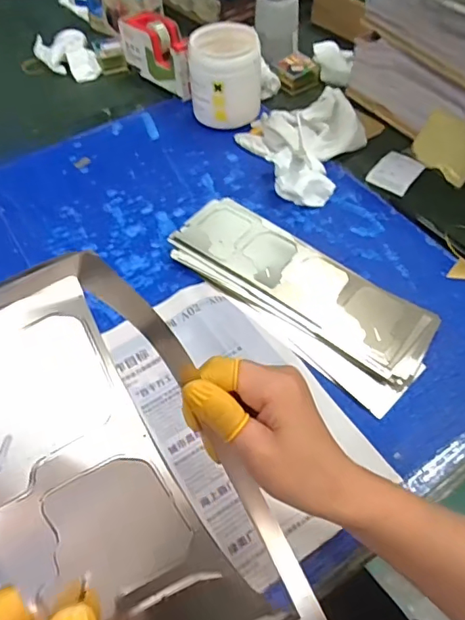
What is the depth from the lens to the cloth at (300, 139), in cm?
64.0
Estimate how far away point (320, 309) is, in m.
0.501
